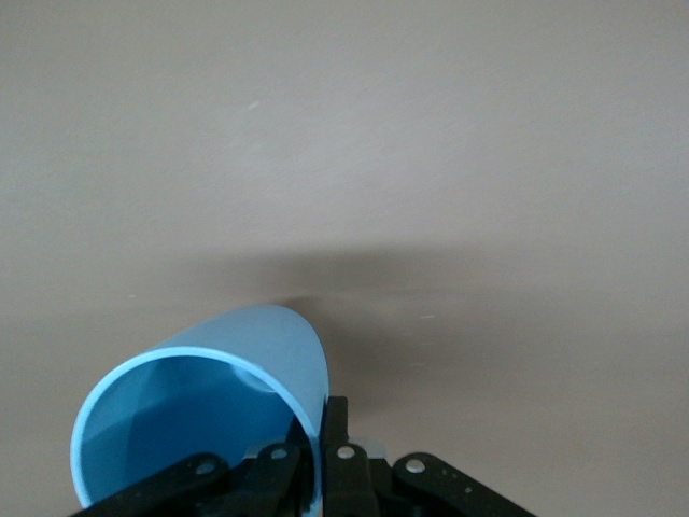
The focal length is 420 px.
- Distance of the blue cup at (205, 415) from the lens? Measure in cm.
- ~18.8 cm
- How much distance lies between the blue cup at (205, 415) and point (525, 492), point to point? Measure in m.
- ~0.249 m
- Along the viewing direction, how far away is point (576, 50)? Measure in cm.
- ~25.9 cm
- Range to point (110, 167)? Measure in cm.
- ~26.2 cm
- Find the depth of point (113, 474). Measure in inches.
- ~5.4 in
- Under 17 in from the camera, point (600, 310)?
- yes
